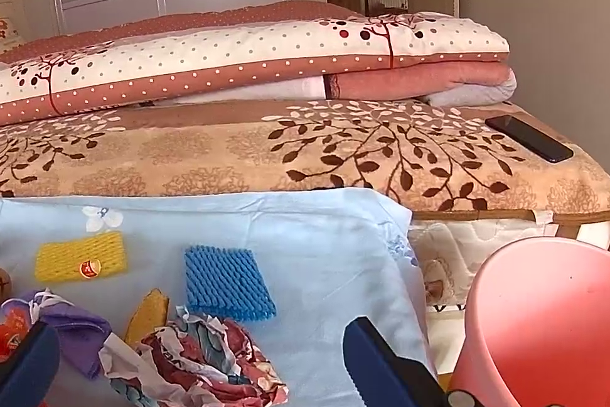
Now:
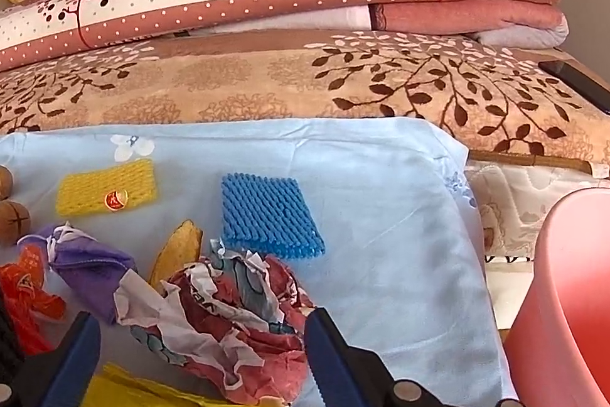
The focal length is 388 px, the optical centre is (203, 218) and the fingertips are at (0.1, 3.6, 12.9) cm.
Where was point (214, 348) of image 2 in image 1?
[183, 396]
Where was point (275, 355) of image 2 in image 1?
[234, 401]
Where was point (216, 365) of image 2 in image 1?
out of view
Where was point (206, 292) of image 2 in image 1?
[174, 351]
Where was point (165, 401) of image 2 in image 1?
out of view
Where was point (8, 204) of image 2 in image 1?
out of view
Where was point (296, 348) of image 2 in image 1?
[252, 396]
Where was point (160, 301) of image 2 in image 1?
[137, 358]
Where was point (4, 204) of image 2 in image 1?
out of view
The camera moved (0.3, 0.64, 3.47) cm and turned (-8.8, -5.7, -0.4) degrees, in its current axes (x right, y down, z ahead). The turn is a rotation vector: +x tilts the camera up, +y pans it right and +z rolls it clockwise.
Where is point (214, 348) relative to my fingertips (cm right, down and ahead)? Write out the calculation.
Match in image 1: (183, 396)
Lens distortion: too large to triangulate
Depth by eye ≈ 12.9 cm
Right of the camera ≈ 0.4 cm
Down from the camera ≈ 4.5 cm
Offset = (right, down, depth) − fingertips = (0.4, 4.5, 12.9) − (0.1, 3.6, 12.9) = (0.3, 0.9, 0.0) cm
Between the fingers? yes
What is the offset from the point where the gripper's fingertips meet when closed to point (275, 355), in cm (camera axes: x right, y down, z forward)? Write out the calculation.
Match in image 1: (234, 401)
Lens distortion: too large to triangulate
Depth by eye ≈ 14.3 cm
Right of the camera ≈ 2.8 cm
Down from the camera ≈ 5.3 cm
Offset = (right, down, depth) − fingertips = (2.8, 5.3, 14.3) − (0.1, 3.6, 12.9) = (2.7, 1.7, 1.4) cm
Between the fingers? no
